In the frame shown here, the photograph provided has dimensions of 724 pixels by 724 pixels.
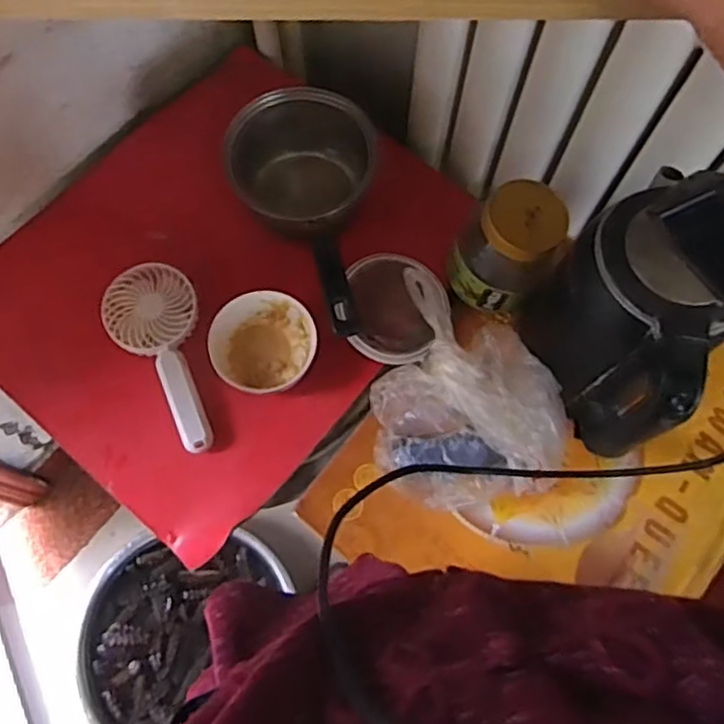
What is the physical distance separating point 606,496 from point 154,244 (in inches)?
22.92

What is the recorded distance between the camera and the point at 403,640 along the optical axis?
0.262 m

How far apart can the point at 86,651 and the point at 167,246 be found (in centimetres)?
75.8

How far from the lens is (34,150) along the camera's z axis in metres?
0.770

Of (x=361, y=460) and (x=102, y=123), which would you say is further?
(x=102, y=123)

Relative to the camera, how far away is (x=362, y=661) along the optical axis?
0.249 meters

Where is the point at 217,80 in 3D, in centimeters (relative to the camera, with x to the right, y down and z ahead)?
(-20.0, -39.1, 87.7)

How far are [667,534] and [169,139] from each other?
753mm

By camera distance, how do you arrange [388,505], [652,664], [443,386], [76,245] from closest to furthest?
[652,664] → [443,386] → [388,505] → [76,245]

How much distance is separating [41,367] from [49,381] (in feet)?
0.056

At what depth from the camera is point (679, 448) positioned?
739 millimetres

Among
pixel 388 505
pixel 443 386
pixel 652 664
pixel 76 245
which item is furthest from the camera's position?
pixel 76 245

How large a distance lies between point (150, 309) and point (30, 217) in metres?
0.252

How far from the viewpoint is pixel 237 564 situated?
3.928 feet

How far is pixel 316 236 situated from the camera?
665 millimetres

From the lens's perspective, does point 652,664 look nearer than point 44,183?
Yes

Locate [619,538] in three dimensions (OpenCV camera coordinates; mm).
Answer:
(264, 178, 707)

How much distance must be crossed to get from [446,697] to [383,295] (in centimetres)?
55.7

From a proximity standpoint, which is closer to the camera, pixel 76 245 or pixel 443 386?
pixel 443 386

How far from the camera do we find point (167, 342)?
71.5 centimetres

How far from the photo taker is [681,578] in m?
0.698

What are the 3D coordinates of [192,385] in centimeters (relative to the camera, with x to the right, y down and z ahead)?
(-18.2, 2.4, 70.8)

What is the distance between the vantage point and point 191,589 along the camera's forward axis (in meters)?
1.192
